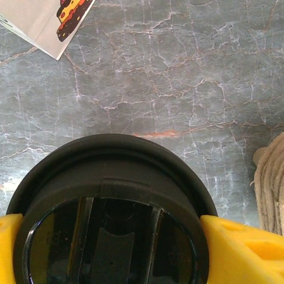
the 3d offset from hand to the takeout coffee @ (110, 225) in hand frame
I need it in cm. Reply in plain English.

I'd say 0.1 cm to the left, 0.8 cm up and 0.7 cm back.

